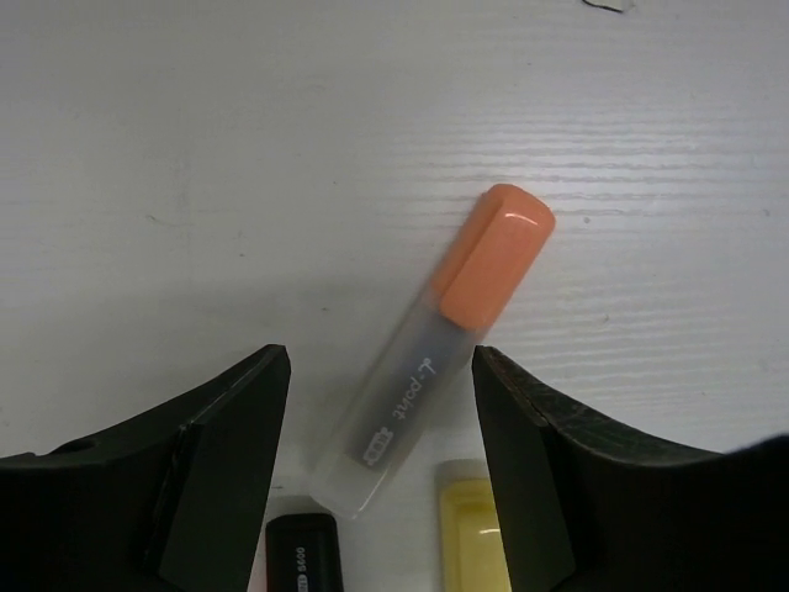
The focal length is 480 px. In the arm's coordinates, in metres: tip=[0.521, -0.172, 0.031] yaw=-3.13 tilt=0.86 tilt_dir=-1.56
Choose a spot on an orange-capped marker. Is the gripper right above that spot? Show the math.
Orange-capped marker: pixel (499, 241)
Where the gripper would land: (380, 350)
Error right in the image ≈ 0.036 m
Error up in the image ≈ 0.034 m
Image right, in the arm's axes = (cos(yaw), sin(yaw)) = (cos(-3.13), sin(-3.13)) = (-1.000, -0.012)
Image up, in the arm's axes = (-sin(yaw), cos(yaw)) = (0.012, -1.000)
Move = error right · image right + error up · image up = 0.036 · (-1.000, -0.012) + 0.034 · (0.012, -1.000) = (-0.036, -0.034) m
Target = tip + move = (0.521, -0.172) + (-0.036, -0.034) = (0.485, -0.206) m
Distance to move = √((-0.036)² + (-0.034)²) = 0.050 m
Lined up (within 0.02 m)? 0.050 ≥ 0.02, so no
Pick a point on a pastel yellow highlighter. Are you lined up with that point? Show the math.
Pastel yellow highlighter: pixel (475, 564)
Where the gripper would land: (380, 350)
Error right in the image ≈ 0.029 m
Error up in the image ≈ -0.066 m
Image right, in the arm's axes = (cos(yaw), sin(yaw)) = (cos(-3.13), sin(-3.13)) = (-1.000, -0.012)
Image up, in the arm's axes = (-sin(yaw), cos(yaw)) = (0.012, -1.000)
Move = error right · image right + error up · image up = 0.029 · (-1.000, -0.012) + (-0.066) · (0.012, -1.000) = (-0.030, 0.066) m
Target = tip + move = (0.521, -0.172) + (-0.030, 0.066) = (0.491, -0.106) m
Distance to move = √((-0.030)² + 0.066²) = 0.072 m
Lined up (within 0.02 m)? 0.072 ≥ 0.02, so no
